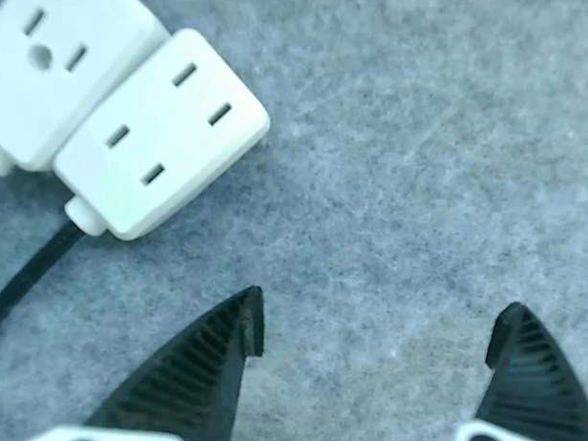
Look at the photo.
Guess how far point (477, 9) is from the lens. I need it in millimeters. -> approx. 115 mm
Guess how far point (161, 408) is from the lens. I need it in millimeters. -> approx. 81 mm
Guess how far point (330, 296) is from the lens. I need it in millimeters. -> approx. 122 mm
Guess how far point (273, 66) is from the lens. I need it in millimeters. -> approx. 117 mm
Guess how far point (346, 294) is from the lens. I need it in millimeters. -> approx. 122 mm
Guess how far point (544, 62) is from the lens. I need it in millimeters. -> approx. 116 mm
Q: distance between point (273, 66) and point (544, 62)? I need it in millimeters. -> approx. 73 mm
